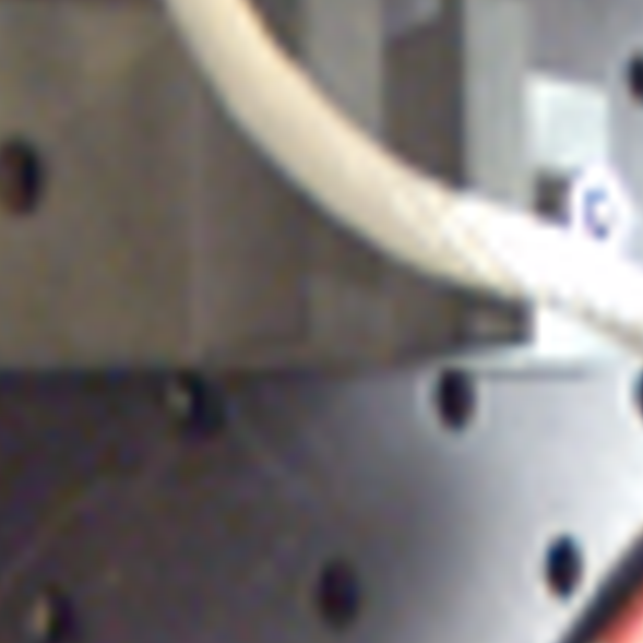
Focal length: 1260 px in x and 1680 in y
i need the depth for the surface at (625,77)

17.0 cm

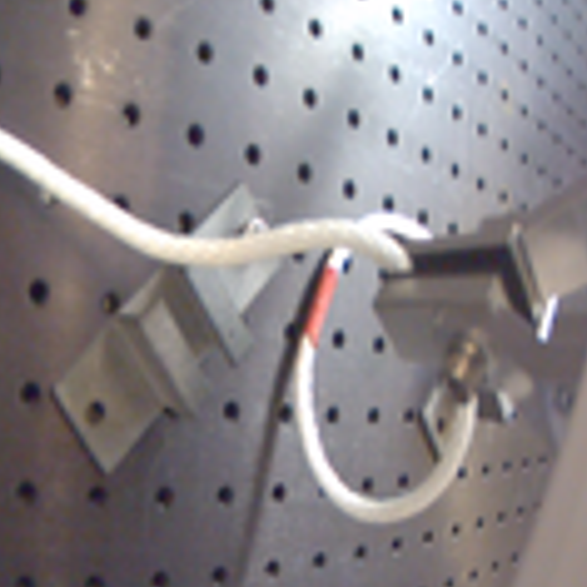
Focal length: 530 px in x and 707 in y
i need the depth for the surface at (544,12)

33.4 cm

